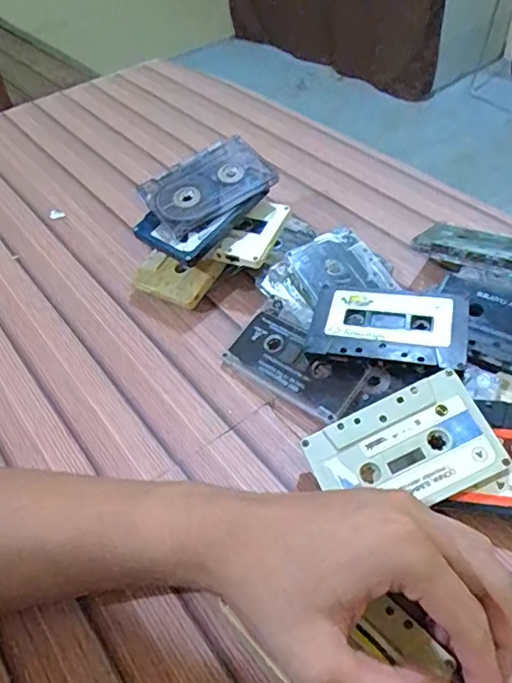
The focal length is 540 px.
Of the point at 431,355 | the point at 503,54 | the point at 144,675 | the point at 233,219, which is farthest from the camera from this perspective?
the point at 503,54

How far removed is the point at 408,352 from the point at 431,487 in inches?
3.30

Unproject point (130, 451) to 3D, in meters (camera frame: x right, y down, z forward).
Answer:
(-0.082, 0.072, 0.353)

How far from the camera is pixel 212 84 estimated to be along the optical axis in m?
0.864

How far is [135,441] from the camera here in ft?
1.171

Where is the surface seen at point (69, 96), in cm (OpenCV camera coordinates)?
(-25.9, -34.0, 75.2)

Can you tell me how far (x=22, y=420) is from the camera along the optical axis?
0.370 metres

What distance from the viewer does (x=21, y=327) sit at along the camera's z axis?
43.5cm

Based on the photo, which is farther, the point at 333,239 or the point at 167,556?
the point at 333,239

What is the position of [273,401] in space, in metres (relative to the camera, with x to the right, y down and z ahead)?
(0.012, 0.041, 0.369)

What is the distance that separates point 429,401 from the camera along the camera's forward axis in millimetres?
314

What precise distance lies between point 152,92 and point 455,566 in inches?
30.68

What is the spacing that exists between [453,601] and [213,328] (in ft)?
0.842

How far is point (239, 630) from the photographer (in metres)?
0.273

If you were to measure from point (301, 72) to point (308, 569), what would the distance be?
2.446 meters

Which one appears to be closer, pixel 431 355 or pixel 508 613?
pixel 508 613

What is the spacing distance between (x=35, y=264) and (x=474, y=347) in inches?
15.47

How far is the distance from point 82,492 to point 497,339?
0.866 ft

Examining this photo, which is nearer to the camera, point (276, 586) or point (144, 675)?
point (276, 586)

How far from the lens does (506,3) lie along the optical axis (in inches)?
85.68

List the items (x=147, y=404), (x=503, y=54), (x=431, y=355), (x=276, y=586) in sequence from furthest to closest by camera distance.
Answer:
1. (x=503, y=54)
2. (x=147, y=404)
3. (x=431, y=355)
4. (x=276, y=586)

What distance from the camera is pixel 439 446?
30.5 cm

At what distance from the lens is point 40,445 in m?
0.354
